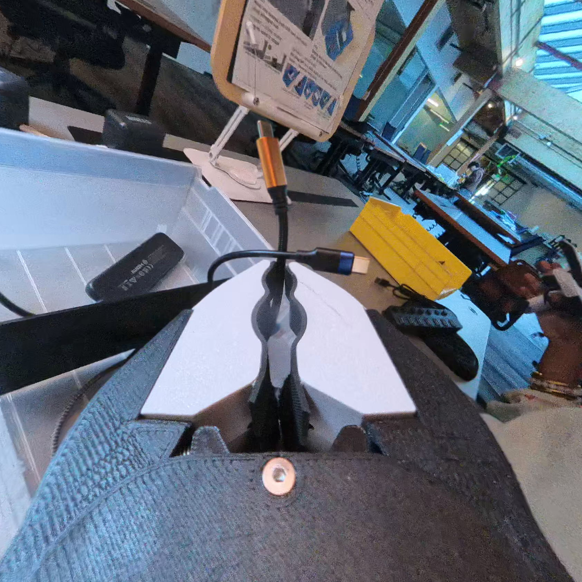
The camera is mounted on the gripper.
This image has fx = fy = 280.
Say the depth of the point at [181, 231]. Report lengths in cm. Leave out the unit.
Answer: 33.0
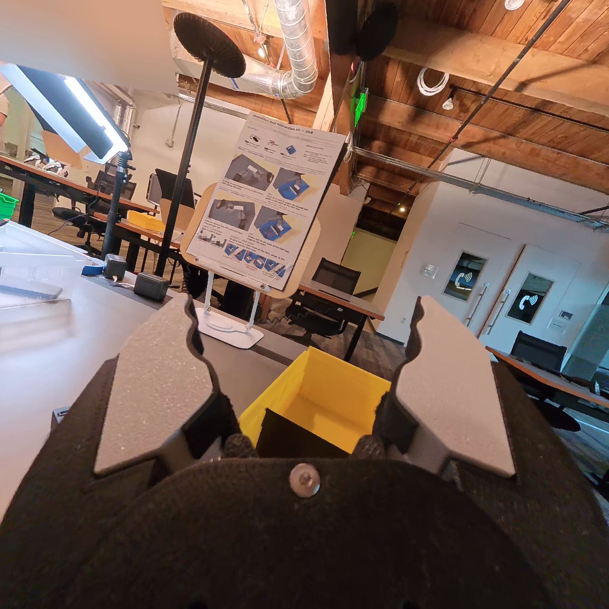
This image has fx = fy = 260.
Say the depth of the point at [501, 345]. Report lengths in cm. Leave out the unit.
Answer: 449.4
